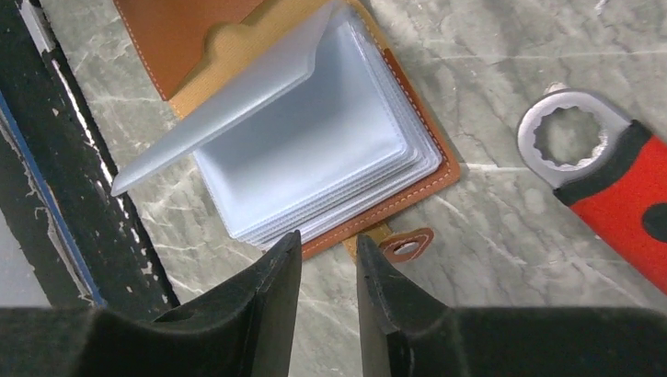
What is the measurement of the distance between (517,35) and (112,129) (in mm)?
212

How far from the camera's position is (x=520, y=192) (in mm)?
151

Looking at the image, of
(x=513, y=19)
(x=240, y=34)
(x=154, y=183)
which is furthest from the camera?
(x=154, y=183)

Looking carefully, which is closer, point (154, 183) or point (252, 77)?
point (252, 77)

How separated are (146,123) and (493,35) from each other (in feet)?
0.580

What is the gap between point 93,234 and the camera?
0.852 feet

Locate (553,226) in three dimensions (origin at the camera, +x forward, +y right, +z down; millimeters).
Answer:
(149, 84, 15)

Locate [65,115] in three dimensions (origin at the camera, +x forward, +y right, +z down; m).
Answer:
(0.241, -0.160, -0.044)

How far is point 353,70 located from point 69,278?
254 millimetres

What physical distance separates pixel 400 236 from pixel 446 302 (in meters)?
0.036

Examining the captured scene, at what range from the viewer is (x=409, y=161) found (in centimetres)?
14.2

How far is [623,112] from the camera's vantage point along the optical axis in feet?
0.428

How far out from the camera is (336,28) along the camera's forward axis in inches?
5.53

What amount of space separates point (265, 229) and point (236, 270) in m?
0.063

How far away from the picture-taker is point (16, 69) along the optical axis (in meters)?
0.247

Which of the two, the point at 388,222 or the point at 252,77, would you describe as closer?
the point at 252,77

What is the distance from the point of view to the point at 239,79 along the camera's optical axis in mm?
150

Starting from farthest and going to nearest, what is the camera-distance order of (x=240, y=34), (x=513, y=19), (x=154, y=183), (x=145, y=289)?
(x=145, y=289) > (x=154, y=183) > (x=240, y=34) > (x=513, y=19)

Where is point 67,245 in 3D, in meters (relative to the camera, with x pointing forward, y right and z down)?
(0.268, -0.177, 0.038)

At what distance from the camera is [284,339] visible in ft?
0.351

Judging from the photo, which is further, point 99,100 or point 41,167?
point 41,167

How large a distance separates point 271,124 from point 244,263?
0.092 meters

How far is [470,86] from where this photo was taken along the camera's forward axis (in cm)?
14.9
